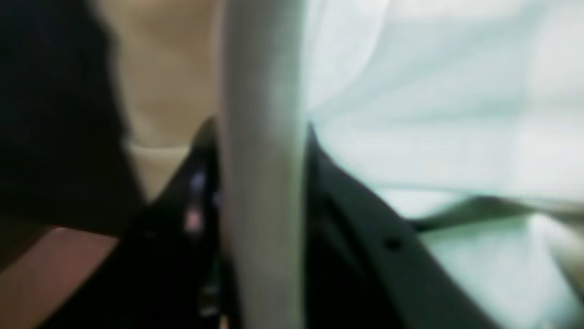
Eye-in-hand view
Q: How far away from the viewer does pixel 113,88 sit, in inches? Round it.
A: The depth is 8 in.
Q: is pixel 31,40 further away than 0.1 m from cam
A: Yes
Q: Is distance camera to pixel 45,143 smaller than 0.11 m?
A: No
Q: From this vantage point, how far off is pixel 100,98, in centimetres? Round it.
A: 22 cm or so.
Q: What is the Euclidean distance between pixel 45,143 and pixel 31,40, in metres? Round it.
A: roughly 0.05 m
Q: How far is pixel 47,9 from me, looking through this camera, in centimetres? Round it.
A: Roughly 21 cm.
